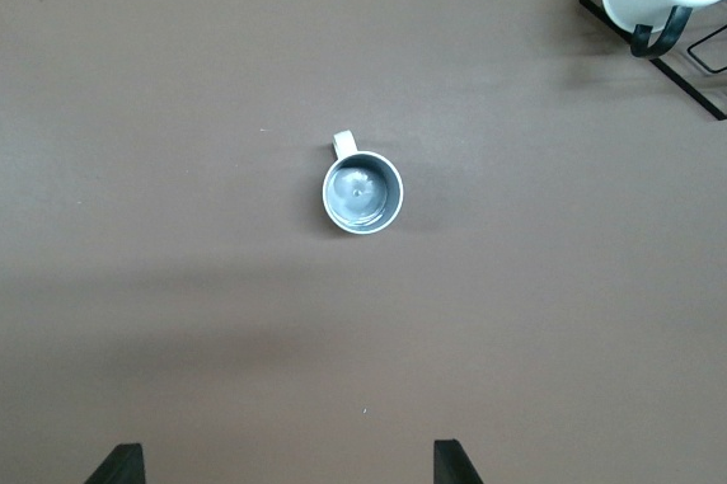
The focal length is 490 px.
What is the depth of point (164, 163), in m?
0.604
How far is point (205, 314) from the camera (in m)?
0.633
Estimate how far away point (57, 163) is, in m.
0.606
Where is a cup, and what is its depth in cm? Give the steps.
Location: (361, 184)
Endpoints: (353, 233), (371, 153)
Size in the image = √((371 - 353)² + (233 - 153)²) = 82 px
Physical size ≈ 9.5 cm
Depth = focal length · physical size / size in the image = 490 · 9.5 / 82 = 56.8 cm
